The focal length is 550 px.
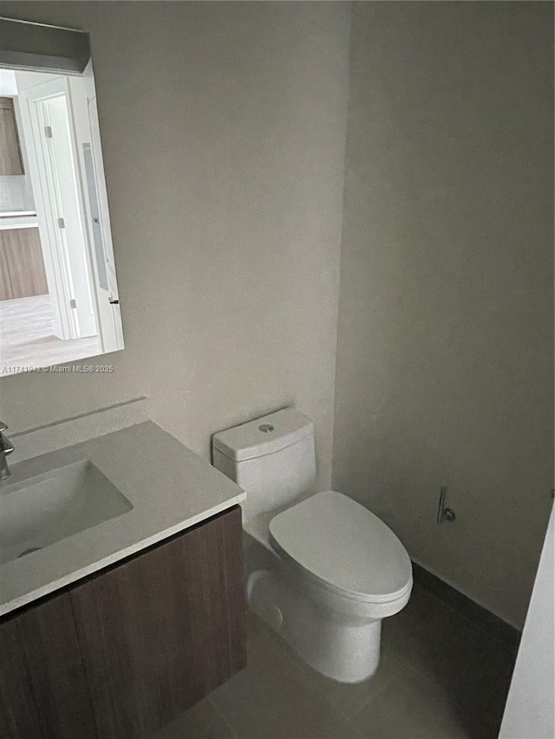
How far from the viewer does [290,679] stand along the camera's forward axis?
1.78 metres

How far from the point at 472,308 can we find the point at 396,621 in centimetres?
117

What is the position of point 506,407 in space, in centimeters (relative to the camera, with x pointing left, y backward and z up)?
(-70, -168, -12)

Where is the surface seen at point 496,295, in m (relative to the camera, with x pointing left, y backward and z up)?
(-0.65, -1.62, 0.22)

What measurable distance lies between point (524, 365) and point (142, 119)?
1268 millimetres

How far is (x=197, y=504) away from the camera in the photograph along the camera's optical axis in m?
1.28

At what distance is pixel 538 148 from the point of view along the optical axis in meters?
1.43

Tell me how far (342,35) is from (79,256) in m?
1.12

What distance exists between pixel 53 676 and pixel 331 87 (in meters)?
1.81

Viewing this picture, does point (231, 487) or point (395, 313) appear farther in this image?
point (395, 313)

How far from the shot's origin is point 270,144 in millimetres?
1713

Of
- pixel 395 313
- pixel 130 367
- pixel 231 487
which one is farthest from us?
pixel 395 313

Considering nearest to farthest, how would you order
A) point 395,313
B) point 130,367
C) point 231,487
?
point 231,487
point 130,367
point 395,313

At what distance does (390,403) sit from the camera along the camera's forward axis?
6.70ft

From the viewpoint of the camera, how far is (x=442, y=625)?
6.53 feet

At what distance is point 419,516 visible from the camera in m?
2.08

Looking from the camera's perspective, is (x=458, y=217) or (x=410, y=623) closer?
(x=458, y=217)

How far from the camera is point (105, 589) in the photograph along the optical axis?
1.14 m

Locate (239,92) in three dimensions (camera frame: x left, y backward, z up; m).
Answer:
(0.11, -1.59, 0.81)

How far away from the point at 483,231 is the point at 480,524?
0.97m

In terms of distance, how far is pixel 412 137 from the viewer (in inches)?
67.5

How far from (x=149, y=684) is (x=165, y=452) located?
56 centimetres
